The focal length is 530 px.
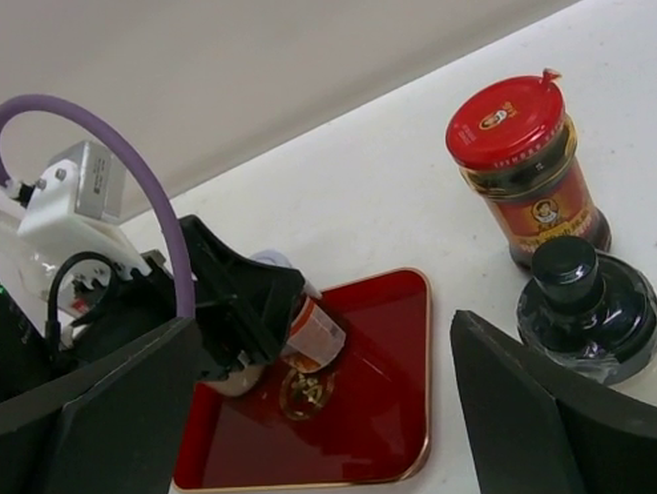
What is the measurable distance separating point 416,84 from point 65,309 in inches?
18.03

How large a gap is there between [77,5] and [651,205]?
2.116ft

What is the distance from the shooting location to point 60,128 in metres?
0.80

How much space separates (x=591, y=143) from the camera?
414 millimetres

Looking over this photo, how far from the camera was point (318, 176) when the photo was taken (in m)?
0.62

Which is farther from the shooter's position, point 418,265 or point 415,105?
point 415,105

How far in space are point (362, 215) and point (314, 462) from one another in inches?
9.57

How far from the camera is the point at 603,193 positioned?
14.93 inches

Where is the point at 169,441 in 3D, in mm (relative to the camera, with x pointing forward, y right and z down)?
(123, -37, 46)

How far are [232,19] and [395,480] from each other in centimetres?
53.4

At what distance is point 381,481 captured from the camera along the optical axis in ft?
1.07

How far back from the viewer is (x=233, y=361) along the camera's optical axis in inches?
12.15

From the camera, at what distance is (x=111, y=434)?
9.3 centimetres

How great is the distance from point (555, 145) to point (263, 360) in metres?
0.20

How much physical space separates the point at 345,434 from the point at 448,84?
391 millimetres

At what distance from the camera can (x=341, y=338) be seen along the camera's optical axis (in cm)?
42.7

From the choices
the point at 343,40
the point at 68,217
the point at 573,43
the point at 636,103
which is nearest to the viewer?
the point at 68,217

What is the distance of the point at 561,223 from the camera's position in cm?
30.6

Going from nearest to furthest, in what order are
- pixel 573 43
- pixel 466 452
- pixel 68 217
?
pixel 68 217
pixel 466 452
pixel 573 43

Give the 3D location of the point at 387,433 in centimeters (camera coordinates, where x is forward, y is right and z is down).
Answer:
(36.2, 4.2, 13.0)

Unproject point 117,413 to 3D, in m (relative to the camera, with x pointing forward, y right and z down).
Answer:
(0.096, -0.039, 0.030)

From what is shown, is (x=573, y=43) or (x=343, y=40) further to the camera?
(x=343, y=40)
